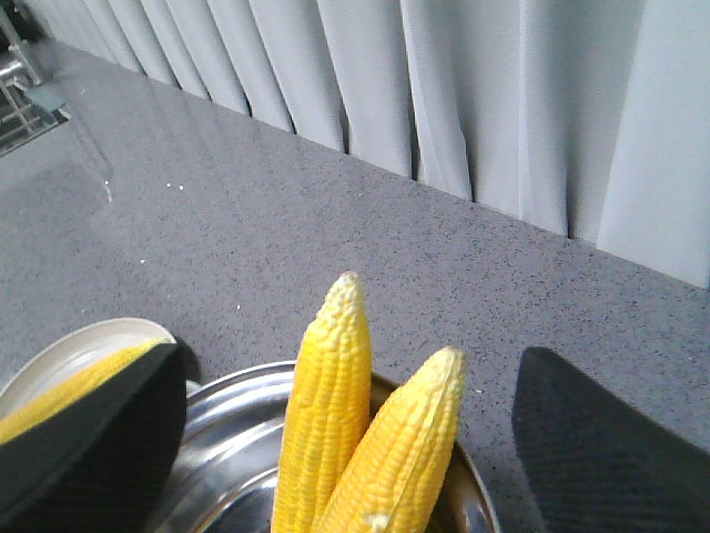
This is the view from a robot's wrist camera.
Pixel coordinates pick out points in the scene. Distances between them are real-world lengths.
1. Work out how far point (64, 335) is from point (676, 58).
63.7 centimetres
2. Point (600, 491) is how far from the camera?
7.8 centimetres
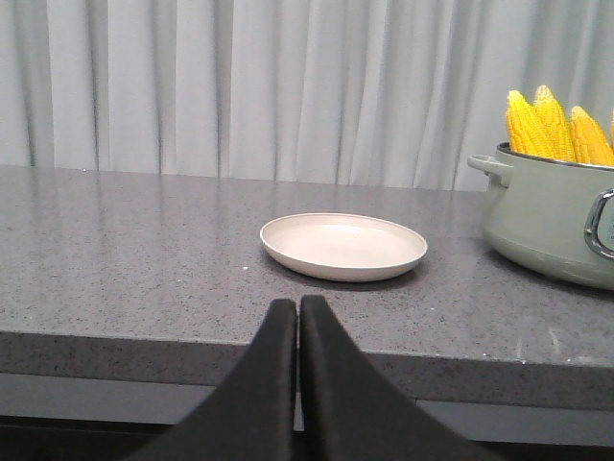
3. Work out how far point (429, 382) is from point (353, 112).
68.0 centimetres
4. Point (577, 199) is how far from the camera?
48.3 centimetres
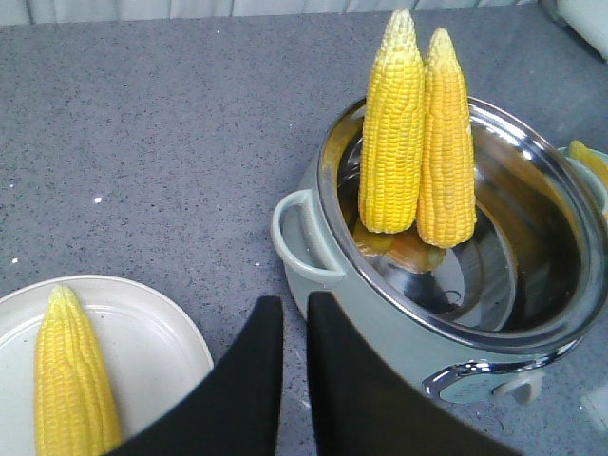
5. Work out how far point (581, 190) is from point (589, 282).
8.7 centimetres
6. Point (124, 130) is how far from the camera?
49.3 centimetres
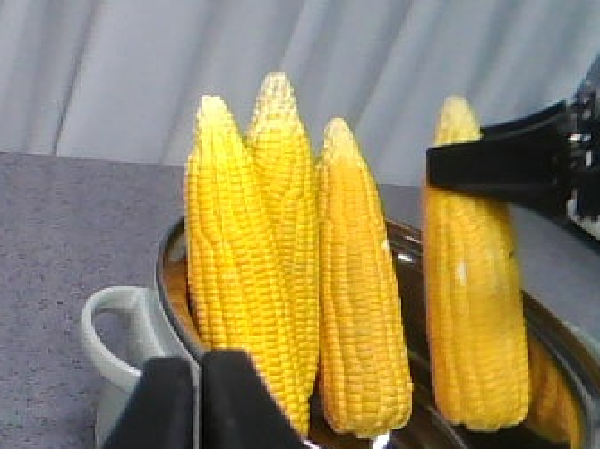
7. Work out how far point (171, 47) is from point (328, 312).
36.6 centimetres
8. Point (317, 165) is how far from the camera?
52.9 centimetres
